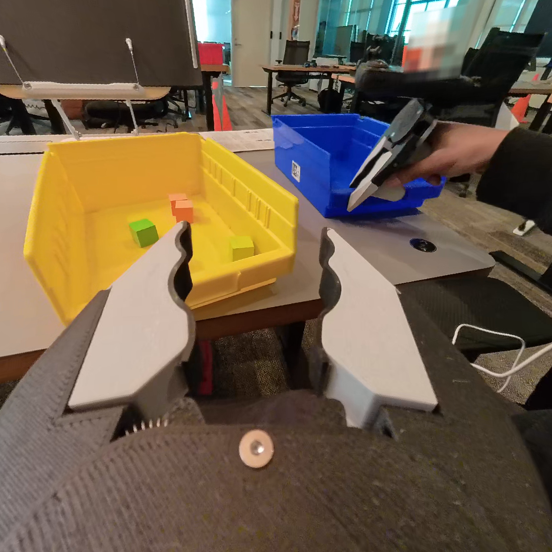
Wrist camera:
[request] am i right that the spot at pixel (x=57, y=268) is further from camera than the spot at pixel (x=343, y=275)
(Y/N)
[reply] Y
[request] the depth at the spot at pixel (x=126, y=369) in centimetres?
[reply] 6.8 centimeters
[request] Tell me the distance between the camera and the spot at pixel (x=370, y=235). Give it in centimetres.
[reply] 42.4 centimeters
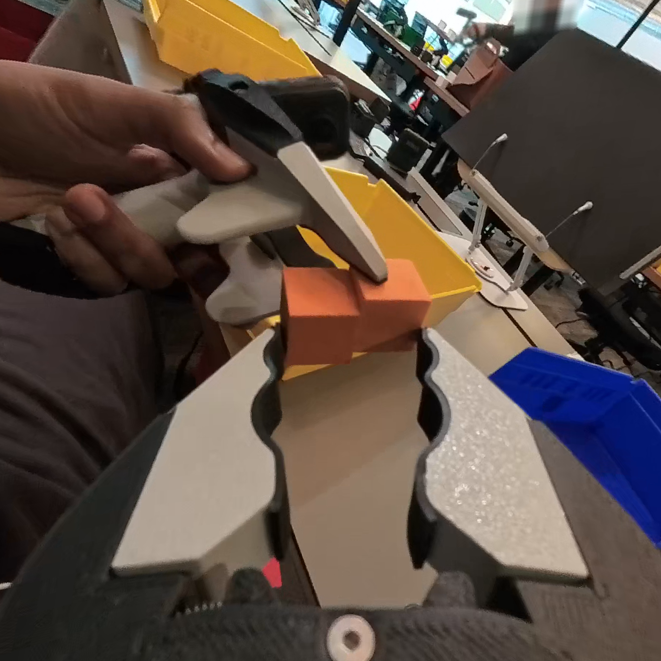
[request] am i right that the spot at pixel (x=148, y=246) is further from camera than the spot at pixel (x=416, y=157)
(Y/N)
[reply] N
[request] the depth at the spot at pixel (x=282, y=89) in centimetres?
[reply] 24.2 centimeters
[request] Tell me the distance between the camera and the spot at pixel (x=126, y=527). Give it in centimetres.
[reply] 6.7 centimeters
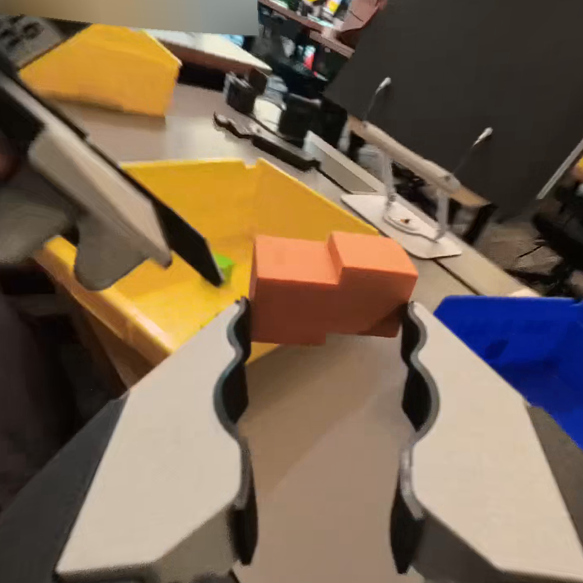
[request] am i right that the spot at pixel (x=417, y=98) is further from camera than the spot at pixel (x=502, y=475)
(Y/N)
[reply] Y
[request] the depth at the spot at pixel (x=157, y=425) in centimetres?
[reply] 8.6 centimeters
[request] Tell me the distance between the camera and the spot at pixel (x=116, y=208). Give it in centimetres.
[reply] 18.1 centimeters
